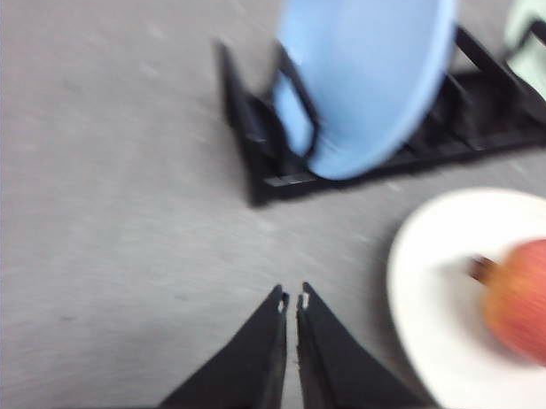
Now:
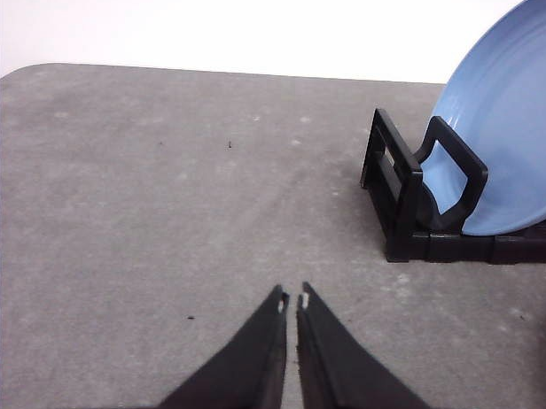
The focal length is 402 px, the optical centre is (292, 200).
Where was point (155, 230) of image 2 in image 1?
[9, 226]
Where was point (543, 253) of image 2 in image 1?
[385, 175]
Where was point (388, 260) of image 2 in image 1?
[252, 210]
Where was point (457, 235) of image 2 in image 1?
[308, 179]
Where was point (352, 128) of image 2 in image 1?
[212, 40]
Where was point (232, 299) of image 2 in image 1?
[107, 289]
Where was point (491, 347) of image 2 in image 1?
[336, 278]
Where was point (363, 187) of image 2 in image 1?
[229, 124]
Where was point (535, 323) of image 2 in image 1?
[375, 247]
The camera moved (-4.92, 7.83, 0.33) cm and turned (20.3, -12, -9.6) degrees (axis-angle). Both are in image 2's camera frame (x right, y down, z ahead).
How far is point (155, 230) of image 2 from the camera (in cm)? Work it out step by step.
In image 1: (9, 226)
Lens distortion: small
With the camera's turn undone = (9, 226) rotated by (-20.3, 12, 9.6) degrees = (95, 326)
Parallax in y = 326 - 230 = 96 px
Pixels from centre = 326 - 200 = 126 px
Depth = (focal length × move down - pixels from centre × move ahead) / parallax = (402 × 7.83 - 126 × 0.33) / 96 = (3147.66 - 41.58) / 96 = 3106.08 / 96 = 32.4 cm
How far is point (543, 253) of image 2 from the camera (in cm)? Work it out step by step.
In image 1: (385, 175)
Lens distortion: small
With the camera's turn undone = (385, 175) rotated by (-20.3, 12, 9.6) degrees = (478, 351)
Parallax in y = 351 - 253 = 98 px
Pixels from centre = 351 - 200 = 151 px
Depth = (focal length × move down - pixels from centre × move ahead) / parallax = (402 × 7.83 - 151 × 0.33) / 98 = (3147.66 - 49.83) / 98 = 3097.83 / 98 = 31.6 cm
